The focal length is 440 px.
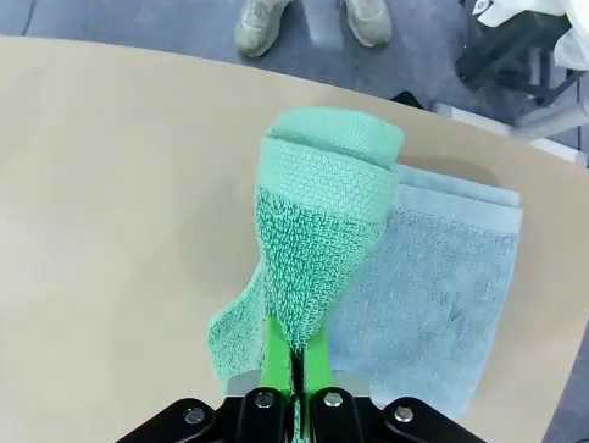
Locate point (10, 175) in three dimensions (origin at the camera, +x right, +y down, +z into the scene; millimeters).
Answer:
(-271, -46, 360)

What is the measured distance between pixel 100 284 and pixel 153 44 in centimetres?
110.3

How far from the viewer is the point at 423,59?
1.201 m

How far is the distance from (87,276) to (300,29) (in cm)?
108.0

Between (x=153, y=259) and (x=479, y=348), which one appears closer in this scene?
(x=479, y=348)

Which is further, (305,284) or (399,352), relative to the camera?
(399,352)

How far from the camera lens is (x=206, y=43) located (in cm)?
123.1

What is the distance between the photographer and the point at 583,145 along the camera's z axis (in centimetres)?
116.8

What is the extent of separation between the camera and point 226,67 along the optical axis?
0.347 metres

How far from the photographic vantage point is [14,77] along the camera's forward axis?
359mm

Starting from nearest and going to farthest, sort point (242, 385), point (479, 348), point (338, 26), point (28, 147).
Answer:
point (242, 385)
point (479, 348)
point (28, 147)
point (338, 26)

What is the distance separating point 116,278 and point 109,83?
171 millimetres

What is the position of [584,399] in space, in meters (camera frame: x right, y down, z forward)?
(0.993, 0.596, 1.187)

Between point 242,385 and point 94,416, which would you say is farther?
point 94,416

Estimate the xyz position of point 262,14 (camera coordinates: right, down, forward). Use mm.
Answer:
(-85, -572, 1126)

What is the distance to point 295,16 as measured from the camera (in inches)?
48.13

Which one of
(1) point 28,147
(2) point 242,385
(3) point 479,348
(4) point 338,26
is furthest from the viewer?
(4) point 338,26

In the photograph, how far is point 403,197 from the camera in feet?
1.042

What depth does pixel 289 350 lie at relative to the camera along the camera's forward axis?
130mm

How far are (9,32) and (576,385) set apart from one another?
92.16 inches

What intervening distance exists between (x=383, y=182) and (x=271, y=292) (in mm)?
49

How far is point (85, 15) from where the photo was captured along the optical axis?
4.124 ft

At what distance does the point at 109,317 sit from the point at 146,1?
1.226m
